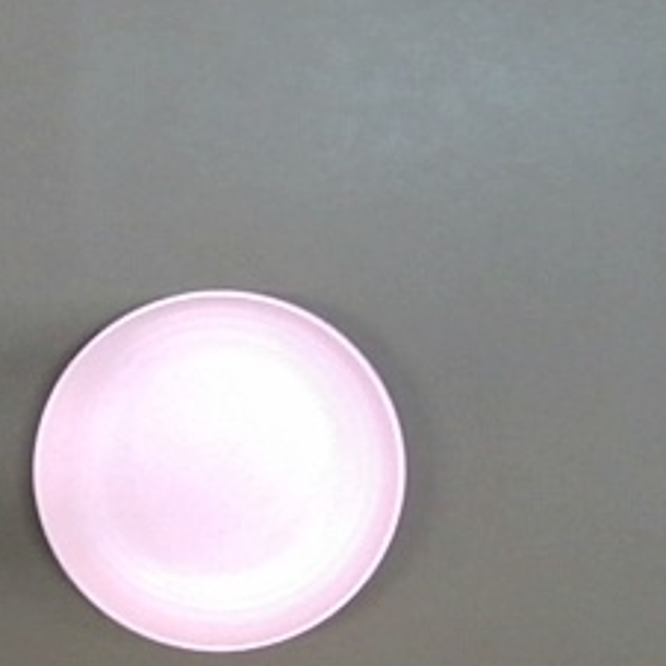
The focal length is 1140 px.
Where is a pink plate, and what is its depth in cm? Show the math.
Position in the image: (222, 472)
Endpoints: (33, 471), (402, 471)
Size in the image = 402 - 33 = 369 px
Real size ~ 19.4 cm
Depth = focal length * real size / size in the image = 1140 * 19.4 / 369 = 59.9 cm
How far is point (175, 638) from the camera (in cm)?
61.7
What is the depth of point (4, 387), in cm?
61.8
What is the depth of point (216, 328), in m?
0.599
